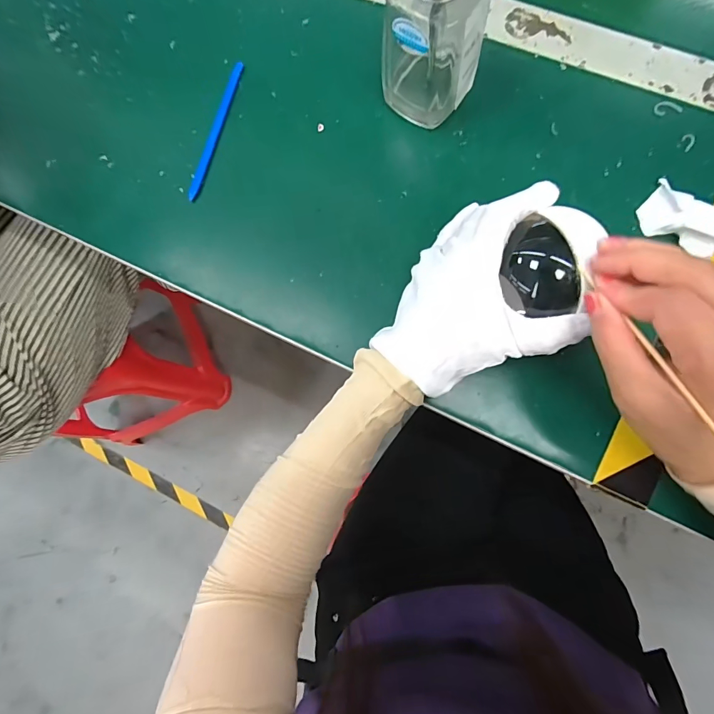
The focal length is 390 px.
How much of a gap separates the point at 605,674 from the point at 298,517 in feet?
0.931

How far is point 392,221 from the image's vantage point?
32.5cm

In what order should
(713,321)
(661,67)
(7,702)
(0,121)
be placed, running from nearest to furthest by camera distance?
(713,321), (661,67), (0,121), (7,702)

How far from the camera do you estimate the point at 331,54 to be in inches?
13.71

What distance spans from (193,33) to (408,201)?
10.27 inches

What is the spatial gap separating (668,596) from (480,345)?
109.7cm

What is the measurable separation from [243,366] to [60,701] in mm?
1057

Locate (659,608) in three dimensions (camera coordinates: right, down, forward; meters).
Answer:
(0.726, 0.608, 0.935)

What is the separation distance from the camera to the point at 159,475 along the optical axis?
1.064m

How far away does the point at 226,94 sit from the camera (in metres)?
0.353

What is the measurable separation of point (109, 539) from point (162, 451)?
12.23 inches

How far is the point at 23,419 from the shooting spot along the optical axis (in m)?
0.521

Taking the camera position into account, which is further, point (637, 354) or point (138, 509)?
point (138, 509)

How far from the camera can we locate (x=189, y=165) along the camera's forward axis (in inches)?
13.62

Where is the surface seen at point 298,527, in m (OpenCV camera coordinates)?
(-0.041, 0.118, 0.261)

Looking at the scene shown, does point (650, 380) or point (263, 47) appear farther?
point (263, 47)

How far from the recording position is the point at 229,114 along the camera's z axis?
35.0 cm

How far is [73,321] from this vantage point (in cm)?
53.9

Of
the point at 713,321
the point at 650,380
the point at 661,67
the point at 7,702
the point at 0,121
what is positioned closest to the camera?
the point at 713,321

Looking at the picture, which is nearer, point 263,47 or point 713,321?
point 713,321

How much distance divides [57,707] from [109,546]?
43.3 cm

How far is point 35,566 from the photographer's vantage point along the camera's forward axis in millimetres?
1034

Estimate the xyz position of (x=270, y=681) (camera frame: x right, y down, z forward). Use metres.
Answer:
(-0.051, 0.190, 0.217)
